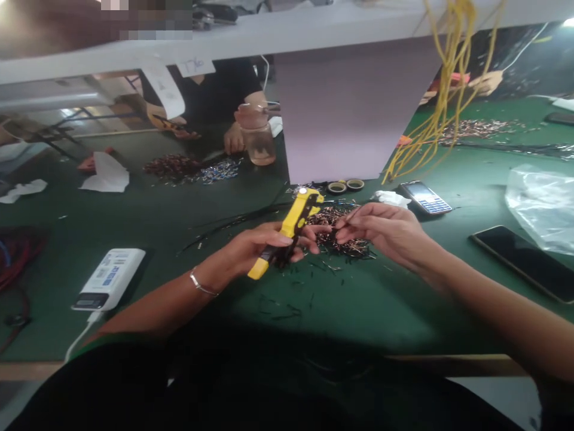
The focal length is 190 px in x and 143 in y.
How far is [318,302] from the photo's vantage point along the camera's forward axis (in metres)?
0.324

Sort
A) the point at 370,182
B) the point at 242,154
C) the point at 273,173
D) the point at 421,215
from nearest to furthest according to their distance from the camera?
the point at 421,215 → the point at 370,182 → the point at 273,173 → the point at 242,154

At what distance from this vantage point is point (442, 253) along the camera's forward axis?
0.223m

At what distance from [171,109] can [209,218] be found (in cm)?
31.6

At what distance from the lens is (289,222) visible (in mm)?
246

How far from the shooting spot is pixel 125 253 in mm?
400

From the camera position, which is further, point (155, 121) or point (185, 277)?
point (155, 121)

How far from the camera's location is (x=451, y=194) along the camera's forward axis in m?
0.462

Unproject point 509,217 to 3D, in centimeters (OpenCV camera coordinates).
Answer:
(47.9, 0.6, 41.0)

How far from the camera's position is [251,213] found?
1.529ft

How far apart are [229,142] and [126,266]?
528 millimetres

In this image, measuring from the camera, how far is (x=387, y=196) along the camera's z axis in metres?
0.437

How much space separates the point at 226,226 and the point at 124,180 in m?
0.445

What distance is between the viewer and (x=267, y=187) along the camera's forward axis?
51.4 centimetres

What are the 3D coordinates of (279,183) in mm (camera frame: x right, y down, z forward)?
(-21, -113, 518)

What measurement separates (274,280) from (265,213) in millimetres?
199

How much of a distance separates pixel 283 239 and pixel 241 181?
1.275 feet

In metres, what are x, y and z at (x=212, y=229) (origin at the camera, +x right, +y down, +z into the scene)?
(-0.178, 0.043, 0.448)

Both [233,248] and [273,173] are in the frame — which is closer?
[233,248]

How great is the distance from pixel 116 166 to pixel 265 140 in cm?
52.2

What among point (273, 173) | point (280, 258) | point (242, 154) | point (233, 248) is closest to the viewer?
point (233, 248)

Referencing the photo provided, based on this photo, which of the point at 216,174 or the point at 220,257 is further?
the point at 216,174

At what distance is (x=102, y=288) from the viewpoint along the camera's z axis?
35.3cm
